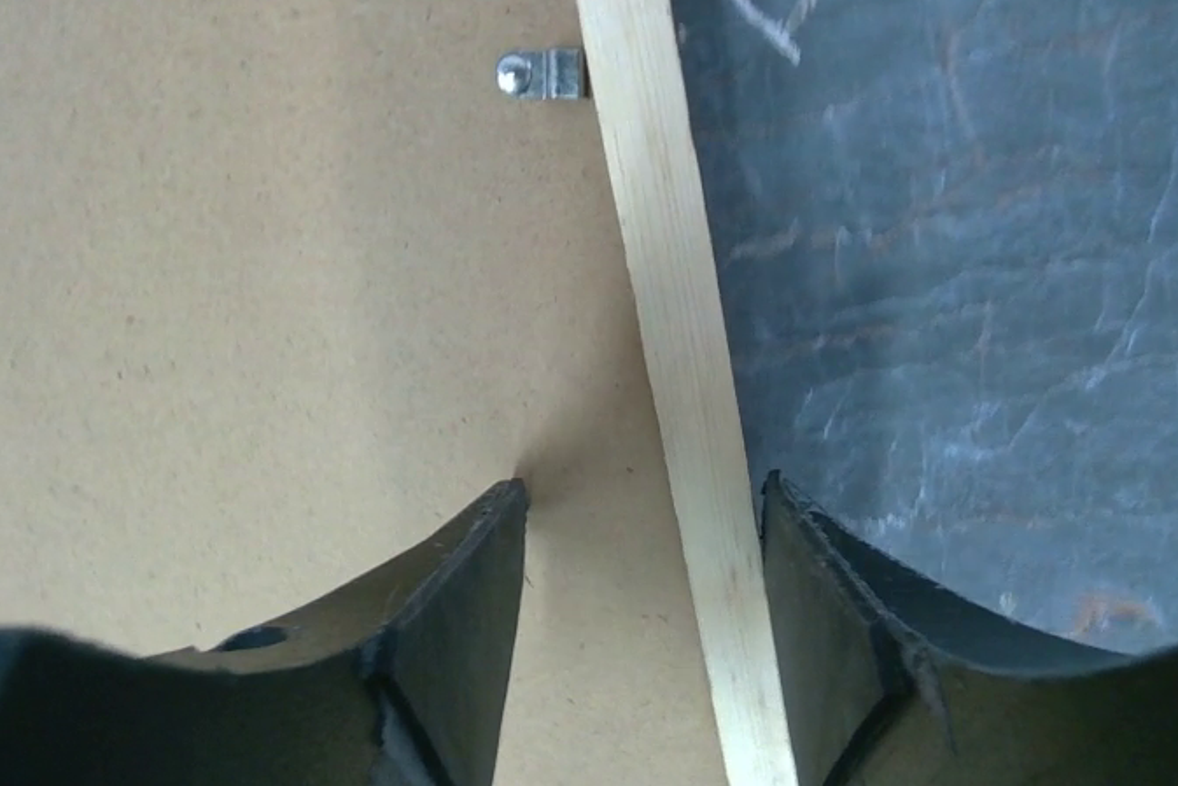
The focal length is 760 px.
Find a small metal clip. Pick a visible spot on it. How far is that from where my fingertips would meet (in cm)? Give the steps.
Where the fingertips would meet: at (642, 496), depth ≈ 15.0 cm
Small metal clip: at (543, 74), depth ≈ 14.0 cm
Forward = object depth - fingertip depth = 14.0 - 15.0 = -1.0 cm
Right of the fingertips ≈ -1.8 cm
Down from the fingertips ≈ -7.9 cm
Straight-line distance = √(forward² + right² + down²) = √((-1.0)² + (-1.8)² + (-7.9)²) = 8.2 cm
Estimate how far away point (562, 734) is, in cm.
18.6
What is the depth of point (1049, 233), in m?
0.142
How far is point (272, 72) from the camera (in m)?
0.144
